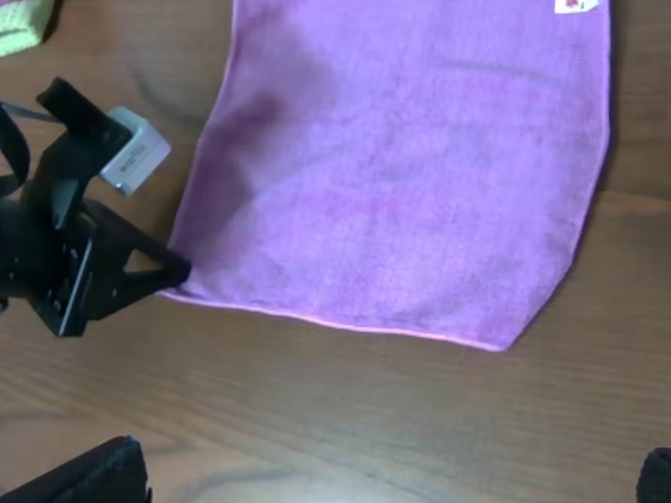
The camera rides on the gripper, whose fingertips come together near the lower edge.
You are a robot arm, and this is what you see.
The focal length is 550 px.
Where is the purple cloth at (403, 148) left-right relative to the gripper fingers, and how far in millimetres?
7 mm to the right.
Is the purple cloth at (403, 148) still farther away than 590 mm along the line the tool tip is pointing?
Options: No | Yes
No
How far is the purple cloth at (403, 148) from the tool's pointing line, up or down, in the wrist camera image in millimetres?
5 mm up.
